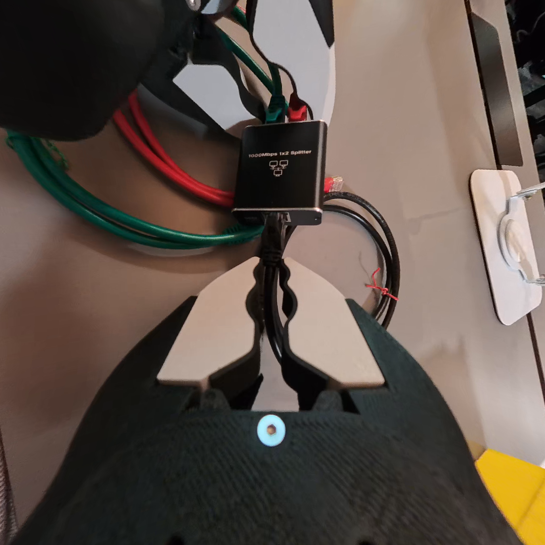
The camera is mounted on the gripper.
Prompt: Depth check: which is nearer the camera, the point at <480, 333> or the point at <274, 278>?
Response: point at <274, 278>

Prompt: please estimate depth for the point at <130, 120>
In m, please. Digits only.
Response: 0.142

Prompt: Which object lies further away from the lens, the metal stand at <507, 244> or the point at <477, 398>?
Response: metal stand at <507, 244>

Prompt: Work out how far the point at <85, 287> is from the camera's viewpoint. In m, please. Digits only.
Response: 0.123

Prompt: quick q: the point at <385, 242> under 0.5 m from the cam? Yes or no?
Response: Yes.

